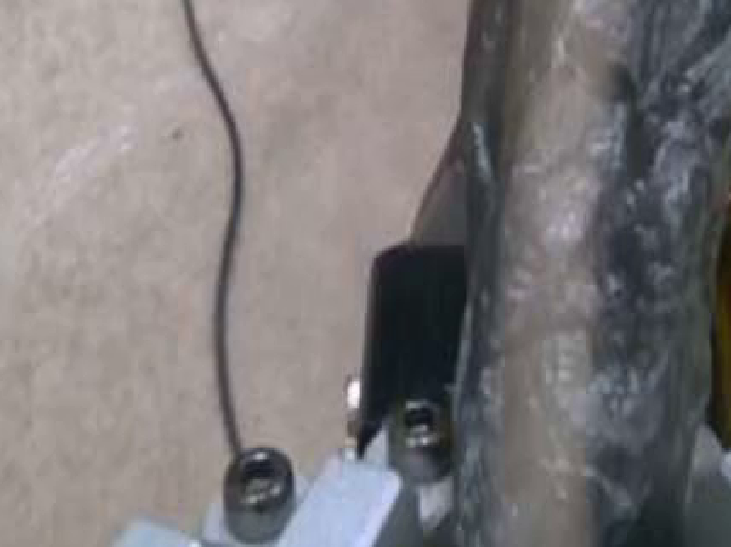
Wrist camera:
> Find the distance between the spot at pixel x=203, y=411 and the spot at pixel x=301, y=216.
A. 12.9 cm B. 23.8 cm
A
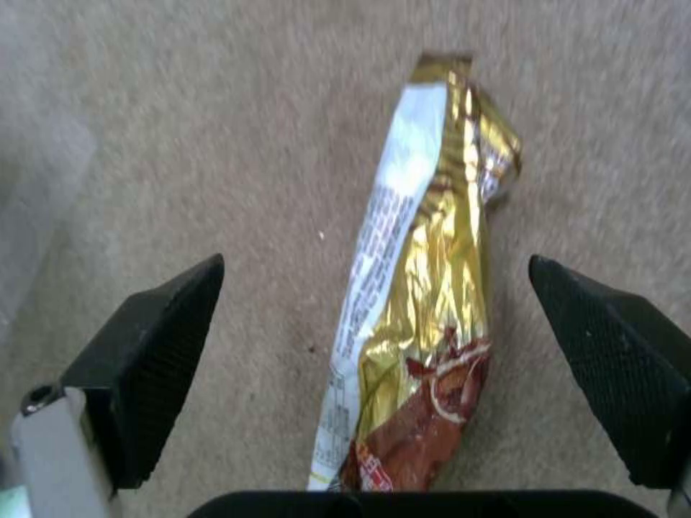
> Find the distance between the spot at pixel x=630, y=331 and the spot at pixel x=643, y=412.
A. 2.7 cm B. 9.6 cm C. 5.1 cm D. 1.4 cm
D
